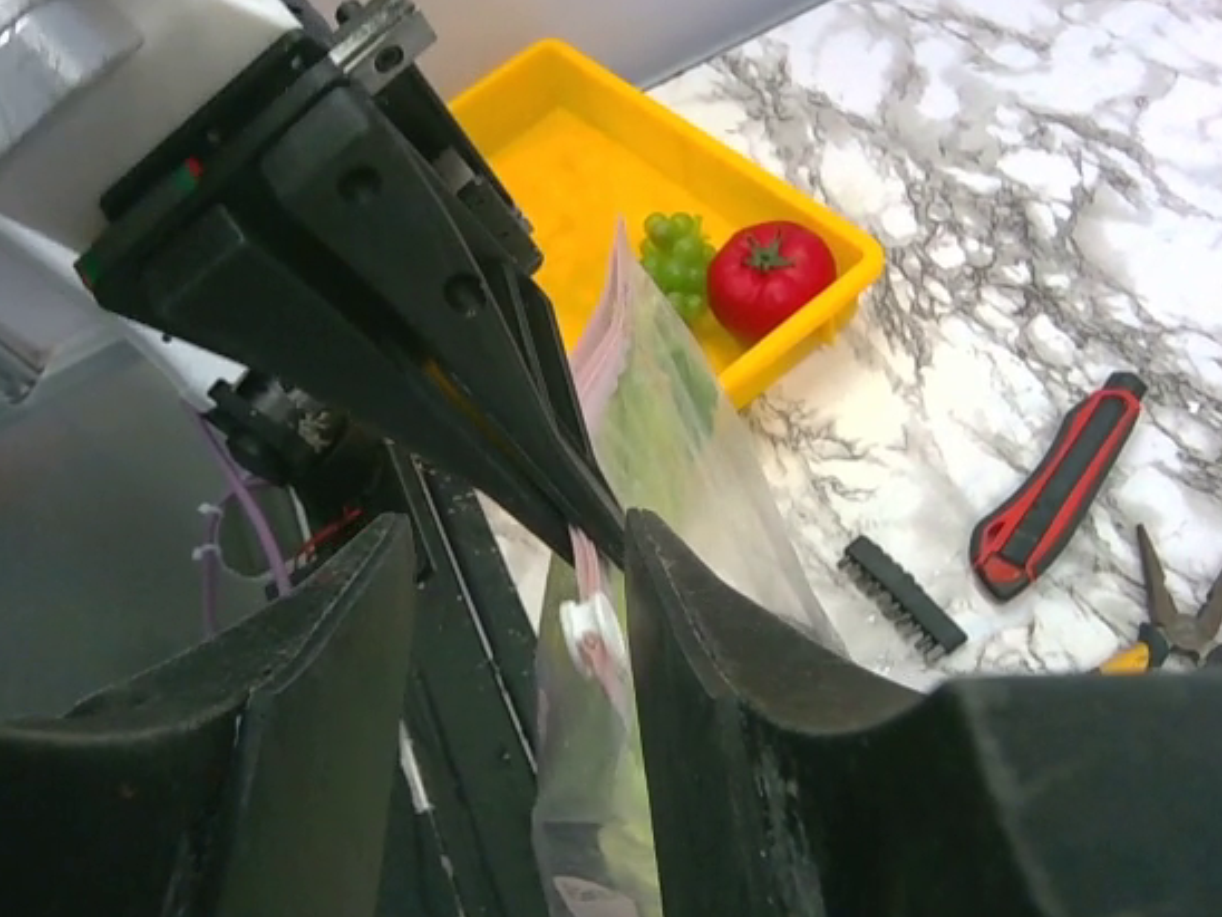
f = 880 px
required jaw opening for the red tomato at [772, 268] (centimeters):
7.8
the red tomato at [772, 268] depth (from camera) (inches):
21.3
